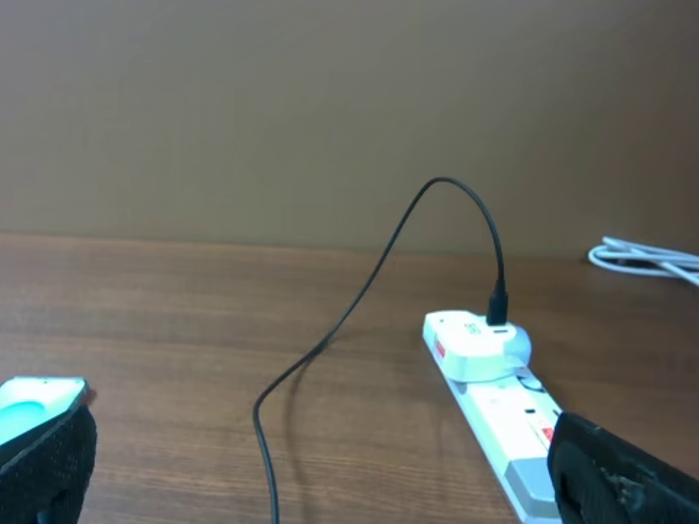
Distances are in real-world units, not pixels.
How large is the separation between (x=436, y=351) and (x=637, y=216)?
41.0 centimetres

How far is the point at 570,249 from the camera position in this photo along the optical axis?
0.652 meters

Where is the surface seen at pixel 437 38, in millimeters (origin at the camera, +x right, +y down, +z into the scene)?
(99, -252, 537)

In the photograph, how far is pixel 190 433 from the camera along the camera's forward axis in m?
0.334

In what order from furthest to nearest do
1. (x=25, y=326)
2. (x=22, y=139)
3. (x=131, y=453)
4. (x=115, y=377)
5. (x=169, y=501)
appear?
(x=22, y=139)
(x=25, y=326)
(x=115, y=377)
(x=131, y=453)
(x=169, y=501)

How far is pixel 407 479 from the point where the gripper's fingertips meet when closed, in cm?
24.6

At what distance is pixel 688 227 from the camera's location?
0.637 meters

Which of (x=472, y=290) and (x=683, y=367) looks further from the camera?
(x=472, y=290)

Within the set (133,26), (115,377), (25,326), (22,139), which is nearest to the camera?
(115,377)

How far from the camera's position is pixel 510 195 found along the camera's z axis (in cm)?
61.9

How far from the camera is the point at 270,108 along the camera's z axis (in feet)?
1.869

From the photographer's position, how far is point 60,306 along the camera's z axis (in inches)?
18.72

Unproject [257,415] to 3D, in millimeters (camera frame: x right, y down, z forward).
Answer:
(-70, 116, 353)

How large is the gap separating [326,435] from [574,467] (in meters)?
0.274

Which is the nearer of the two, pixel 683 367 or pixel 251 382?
pixel 251 382

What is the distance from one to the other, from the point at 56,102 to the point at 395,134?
425mm

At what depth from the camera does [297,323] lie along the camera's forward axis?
1.549 ft

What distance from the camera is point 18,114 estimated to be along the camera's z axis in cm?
57.2

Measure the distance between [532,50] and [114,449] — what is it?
0.569m

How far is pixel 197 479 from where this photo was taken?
11.77 inches

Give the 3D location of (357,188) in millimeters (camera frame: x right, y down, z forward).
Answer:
(10, -95, 614)

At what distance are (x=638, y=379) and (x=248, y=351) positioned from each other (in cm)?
34.4

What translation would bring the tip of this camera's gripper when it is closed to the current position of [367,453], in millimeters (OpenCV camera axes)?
(18, 98, 234)

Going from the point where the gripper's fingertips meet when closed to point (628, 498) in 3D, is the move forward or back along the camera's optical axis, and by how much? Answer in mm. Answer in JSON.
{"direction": "back", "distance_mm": 20}

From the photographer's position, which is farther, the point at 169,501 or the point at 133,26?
the point at 133,26

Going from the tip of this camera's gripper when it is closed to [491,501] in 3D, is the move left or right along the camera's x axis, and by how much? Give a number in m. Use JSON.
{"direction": "right", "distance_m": 0.094}
